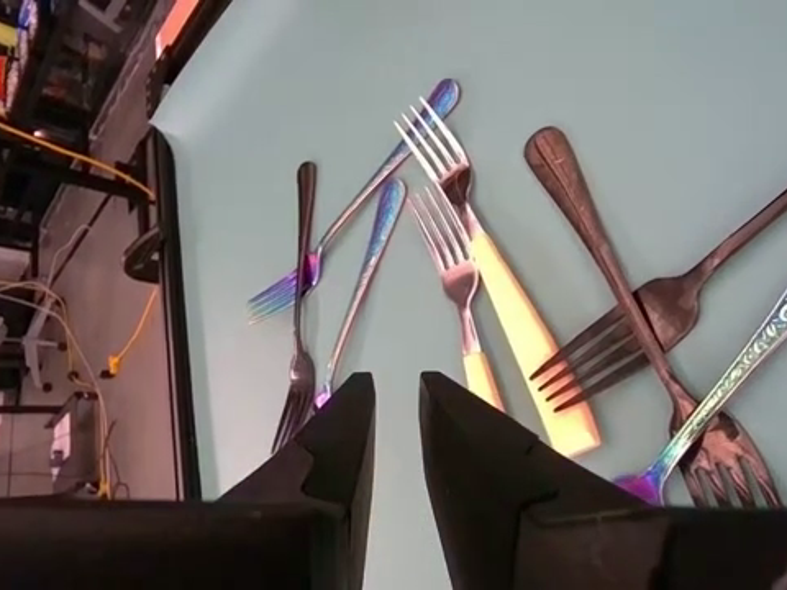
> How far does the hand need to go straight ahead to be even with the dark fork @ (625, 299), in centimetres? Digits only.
10.2
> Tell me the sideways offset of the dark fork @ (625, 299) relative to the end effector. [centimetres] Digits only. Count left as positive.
-10.2
